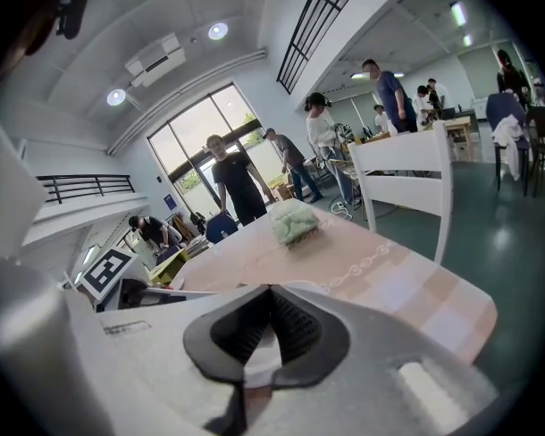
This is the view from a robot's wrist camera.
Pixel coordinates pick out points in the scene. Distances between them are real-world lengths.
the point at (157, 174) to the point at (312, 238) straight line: 492.5 centimetres
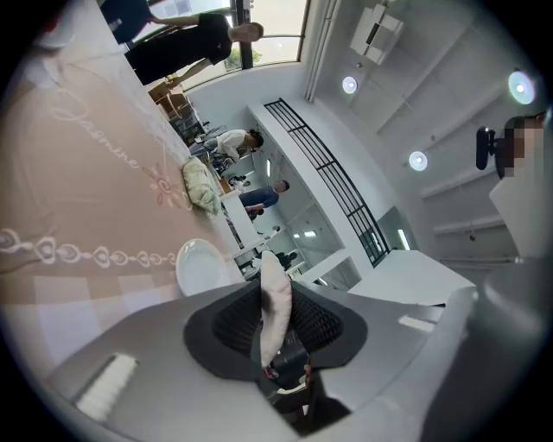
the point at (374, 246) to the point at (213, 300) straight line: 403.5 centimetres
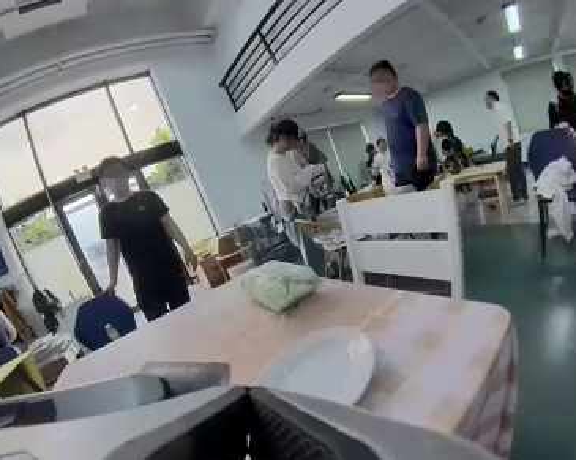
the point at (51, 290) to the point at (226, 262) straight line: 300.5 centimetres
